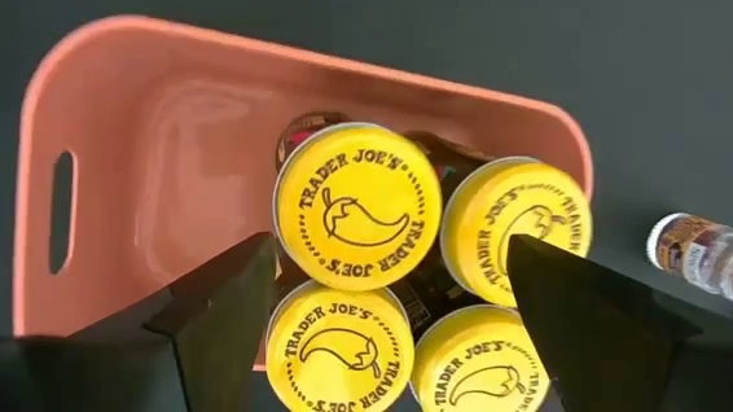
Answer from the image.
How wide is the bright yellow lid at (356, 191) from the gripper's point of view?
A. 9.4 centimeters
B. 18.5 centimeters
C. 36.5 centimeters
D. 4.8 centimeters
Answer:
D. 4.8 centimeters
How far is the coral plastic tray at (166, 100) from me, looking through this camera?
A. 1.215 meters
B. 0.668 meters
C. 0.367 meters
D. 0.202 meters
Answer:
D. 0.202 meters
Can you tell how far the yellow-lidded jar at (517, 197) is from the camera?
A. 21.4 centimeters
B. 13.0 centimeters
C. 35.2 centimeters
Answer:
B. 13.0 centimeters
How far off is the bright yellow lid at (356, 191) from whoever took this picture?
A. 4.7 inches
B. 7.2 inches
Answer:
A. 4.7 inches
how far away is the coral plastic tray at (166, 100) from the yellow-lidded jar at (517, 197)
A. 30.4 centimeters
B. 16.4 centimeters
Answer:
B. 16.4 centimeters
